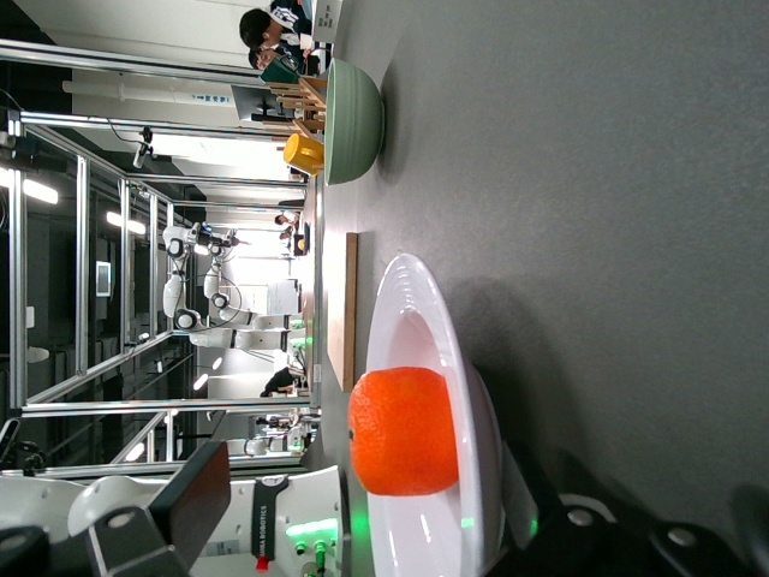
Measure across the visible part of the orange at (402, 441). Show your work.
Real size: about 6.1 cm
Edges: (394, 367), (408, 494)
Apparent size = sqrt((408 - 394)^2 + (494 - 367)^2) = 128 px
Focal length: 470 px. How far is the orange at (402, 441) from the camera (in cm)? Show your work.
Distance = focal length * real size / apparent size = 470 * 6.1 / 128 = 22.4 cm
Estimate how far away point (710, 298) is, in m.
0.105
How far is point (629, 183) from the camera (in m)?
0.132
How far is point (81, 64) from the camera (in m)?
1.274
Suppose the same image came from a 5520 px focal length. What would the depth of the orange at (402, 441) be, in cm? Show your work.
Distance = focal length * real size / apparent size = 5520 * 6.1 / 128 = 263.1 cm
